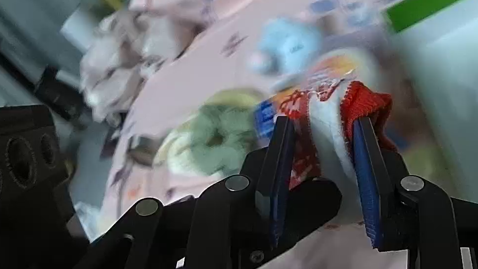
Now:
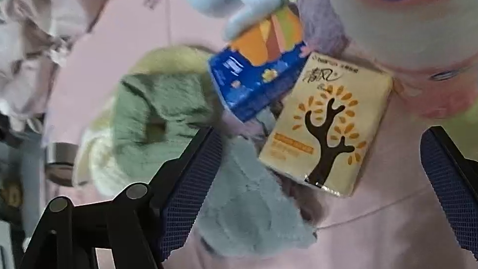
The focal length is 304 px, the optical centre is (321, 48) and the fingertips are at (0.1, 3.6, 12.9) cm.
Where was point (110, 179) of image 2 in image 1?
[181, 162]
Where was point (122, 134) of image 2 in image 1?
[196, 137]
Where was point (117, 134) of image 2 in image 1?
[193, 137]
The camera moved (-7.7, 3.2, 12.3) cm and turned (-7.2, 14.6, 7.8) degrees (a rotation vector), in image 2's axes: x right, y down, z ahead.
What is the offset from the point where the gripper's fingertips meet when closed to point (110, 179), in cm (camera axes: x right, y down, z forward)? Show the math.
Same point in image 1: (181, 162)
Lens distortion: too large to triangulate
Estimated depth ≈ 18.0 cm
Right of the camera ≈ -16.6 cm
Down from the camera ≈ 10.3 cm
Offset = (right, down, depth) − fingertips = (-16.6, 10.3, 18.0) − (0.1, 3.6, 12.9) = (-16.7, 6.7, 5.1) cm
Between the fingers? no
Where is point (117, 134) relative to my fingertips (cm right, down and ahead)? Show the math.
Same point in image 1: (193, 137)
Lens distortion: too large to triangulate
Estimated depth ≈ 18.2 cm
Right of the camera ≈ -15.2 cm
Down from the camera ≈ 6.4 cm
Offset = (right, down, depth) − fingertips = (-15.2, 6.4, 18.2) − (0.1, 3.6, 12.9) = (-15.3, 2.8, 5.3) cm
Between the fingers? no
